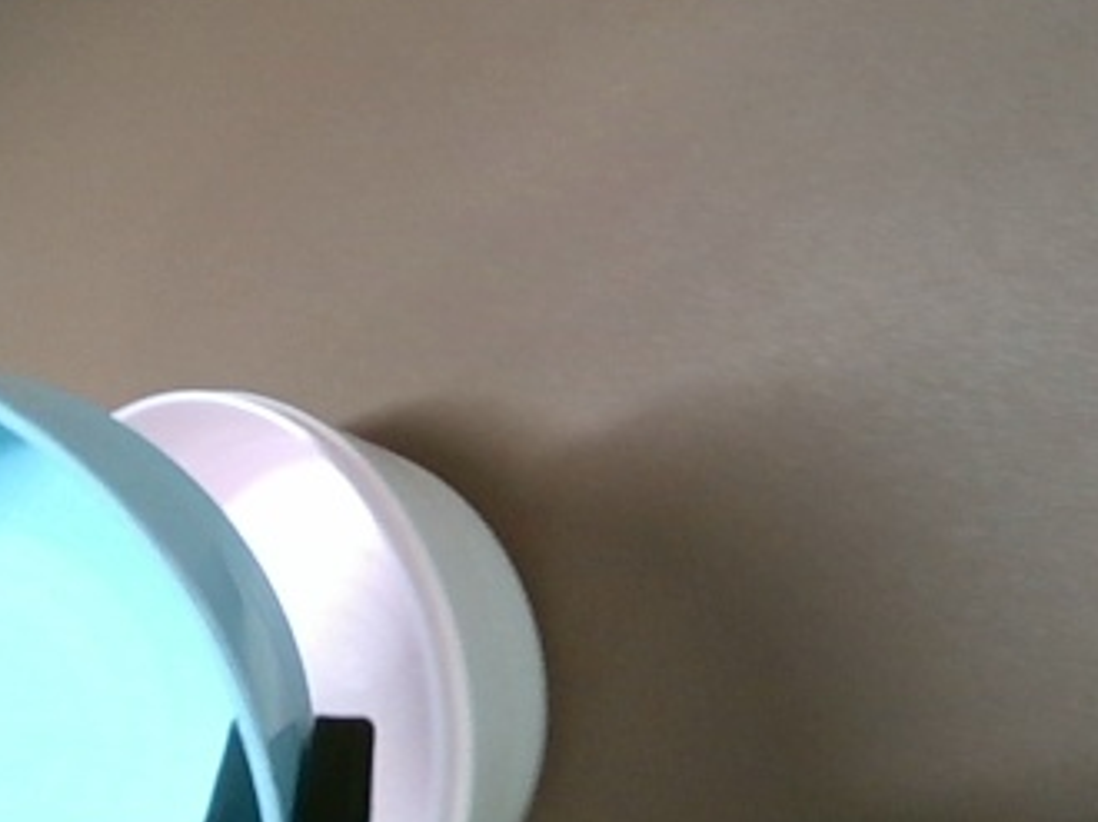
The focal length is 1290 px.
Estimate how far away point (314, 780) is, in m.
0.141
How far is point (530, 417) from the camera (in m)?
0.261
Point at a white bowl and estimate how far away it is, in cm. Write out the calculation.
Location: (484, 673)
Edges: (258, 398), (521, 819)
Apparent span = sqrt((521 - 258)^2 + (819 - 398)^2) = 496 px
Physical span ≈ 9.1 cm
Distance = focal length * physical span / apparent span = 1290 * 9.1 / 496 = 23.7 cm
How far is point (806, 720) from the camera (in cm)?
22.2
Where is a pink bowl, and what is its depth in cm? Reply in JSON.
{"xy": [324, 527], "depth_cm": 27.1}
